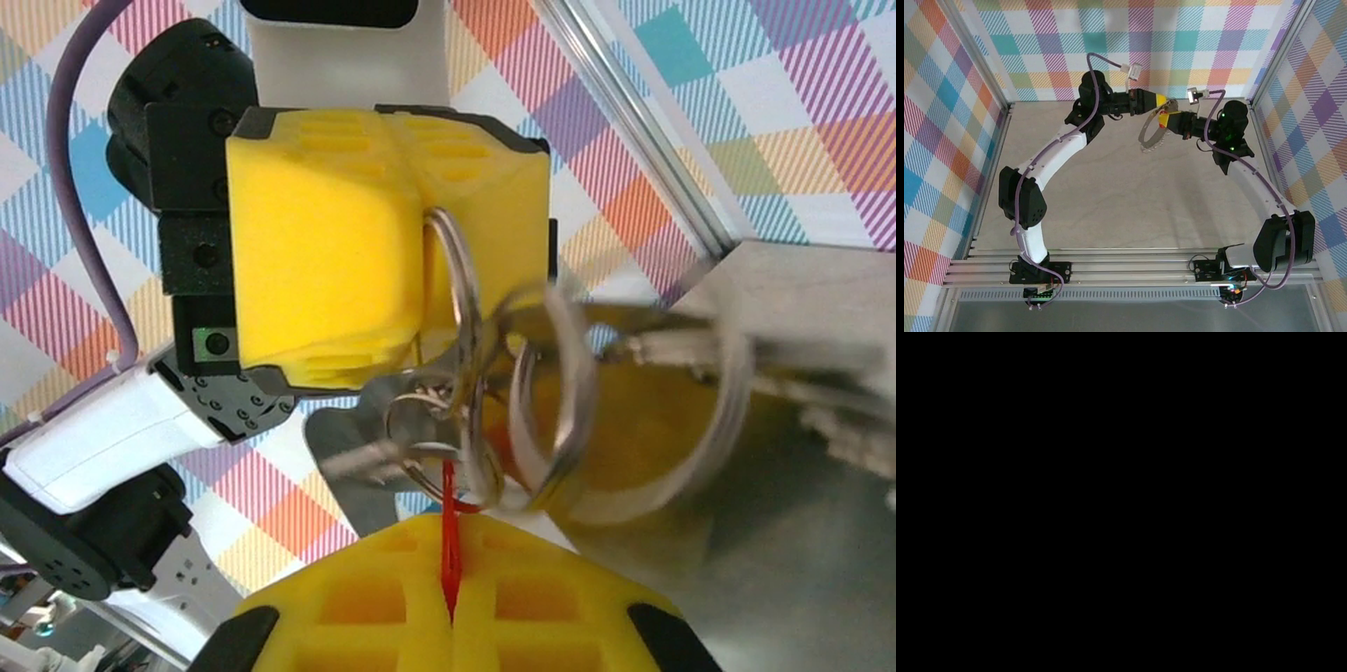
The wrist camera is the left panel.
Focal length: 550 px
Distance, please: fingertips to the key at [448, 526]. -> 1.6 centimeters
